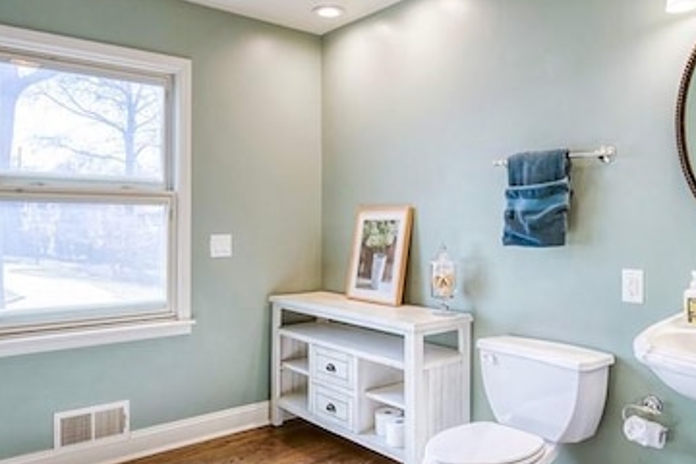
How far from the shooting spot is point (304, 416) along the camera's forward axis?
3326 mm

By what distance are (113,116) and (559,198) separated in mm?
2242

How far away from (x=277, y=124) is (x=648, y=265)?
226cm

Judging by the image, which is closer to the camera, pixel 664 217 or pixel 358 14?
pixel 664 217

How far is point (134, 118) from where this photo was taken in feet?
10.5

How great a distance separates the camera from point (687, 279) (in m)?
2.10

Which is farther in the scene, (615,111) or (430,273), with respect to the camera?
(430,273)

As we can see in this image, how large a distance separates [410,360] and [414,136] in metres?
1.21

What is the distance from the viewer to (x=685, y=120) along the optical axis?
2075 millimetres

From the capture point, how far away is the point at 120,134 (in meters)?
3.15

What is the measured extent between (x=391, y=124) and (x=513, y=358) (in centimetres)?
150

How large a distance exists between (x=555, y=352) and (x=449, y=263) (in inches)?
28.5

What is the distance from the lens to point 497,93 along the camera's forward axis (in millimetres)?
2731

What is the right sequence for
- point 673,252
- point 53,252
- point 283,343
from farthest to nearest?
point 283,343
point 53,252
point 673,252

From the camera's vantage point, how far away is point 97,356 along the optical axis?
304 centimetres

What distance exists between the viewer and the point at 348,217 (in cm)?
365

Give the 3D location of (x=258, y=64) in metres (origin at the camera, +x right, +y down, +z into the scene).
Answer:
(-0.53, -0.99, 3.56)

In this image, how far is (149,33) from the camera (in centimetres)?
318

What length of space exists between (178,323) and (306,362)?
77 cm

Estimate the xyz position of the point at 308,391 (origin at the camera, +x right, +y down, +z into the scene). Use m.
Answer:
(-0.22, 0.90, 3.38)

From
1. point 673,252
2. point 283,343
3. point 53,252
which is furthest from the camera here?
point 283,343

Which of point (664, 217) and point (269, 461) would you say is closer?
point (664, 217)

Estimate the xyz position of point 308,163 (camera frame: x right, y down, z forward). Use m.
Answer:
(-0.24, -0.43, 3.79)
